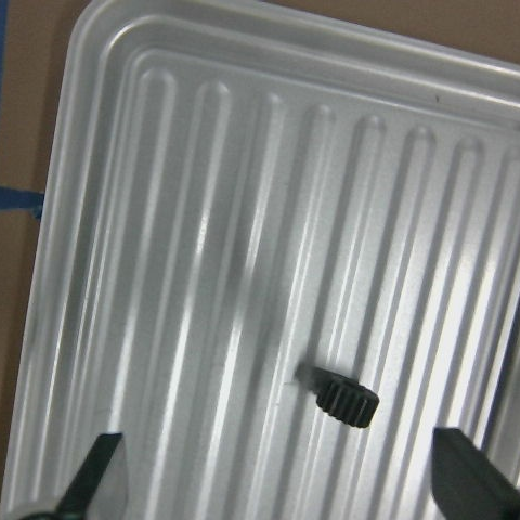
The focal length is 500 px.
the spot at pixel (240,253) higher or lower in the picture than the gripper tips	higher
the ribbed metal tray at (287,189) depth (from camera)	188 millimetres
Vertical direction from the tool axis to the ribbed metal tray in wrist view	up
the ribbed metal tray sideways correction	6 millimetres to the right
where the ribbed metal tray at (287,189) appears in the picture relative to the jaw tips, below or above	above
